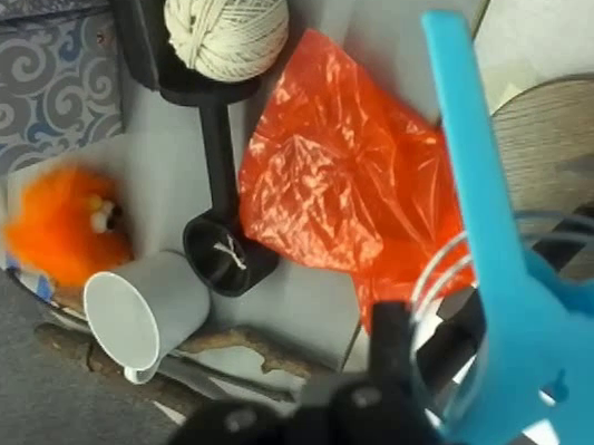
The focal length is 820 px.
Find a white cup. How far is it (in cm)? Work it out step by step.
Pixel: (146, 299)
Edges: (113, 270), (180, 344)
Span in the image = sqrt((180 - 113)^2 + (344 - 270)^2) = 100 px
Real span: about 8.4 cm
Depth = focal length * real span / span in the image = 820 * 8.4 / 100 = 68.9 cm
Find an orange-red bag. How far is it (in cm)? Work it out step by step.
Pixel: (344, 173)
Edges: (262, 116), (436, 250)
Span in the image = sqrt((436 - 262)^2 + (250 - 116)^2) = 220 px
Real span: about 15.5 cm
Depth = focal length * real span / span in the image = 820 * 15.5 / 220 = 57.8 cm
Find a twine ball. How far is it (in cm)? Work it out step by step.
Pixel: (226, 6)
Edges: (165, 20), (288, 20)
Span in the image = 288 - 165 = 123 px
Real span: about 8.1 cm
Depth = focal length * real span / span in the image = 820 * 8.1 / 123 = 54.0 cm
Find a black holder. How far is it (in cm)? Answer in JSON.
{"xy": [231, 260], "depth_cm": 64.6}
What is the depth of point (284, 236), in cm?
60.4
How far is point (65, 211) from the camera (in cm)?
72.2
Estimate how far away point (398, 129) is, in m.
0.54
